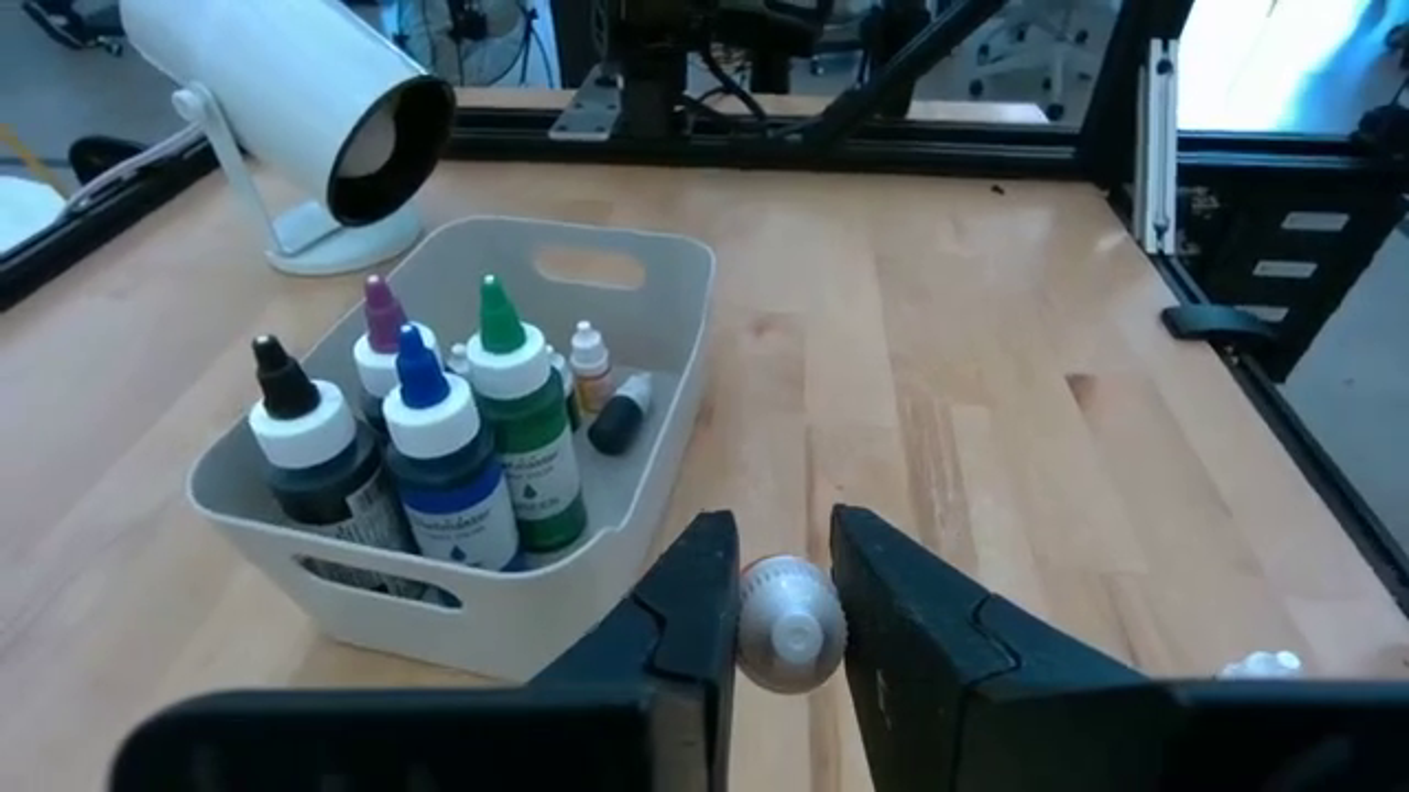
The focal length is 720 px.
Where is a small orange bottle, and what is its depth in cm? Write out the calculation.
Position in the image: (787, 621)
Opposite edges: (792, 555), (792, 694)
Span in the image = 694 - 555 = 139 px
True span ≈ 1.8 cm
Distance from the camera = focal length · true span / span in the image = 720 · 1.8 / 139 = 9.3 cm
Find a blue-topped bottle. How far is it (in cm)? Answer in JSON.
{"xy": [441, 449], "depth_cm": 22.8}
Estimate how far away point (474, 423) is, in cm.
23.3
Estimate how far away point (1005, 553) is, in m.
0.307
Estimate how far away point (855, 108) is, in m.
0.585
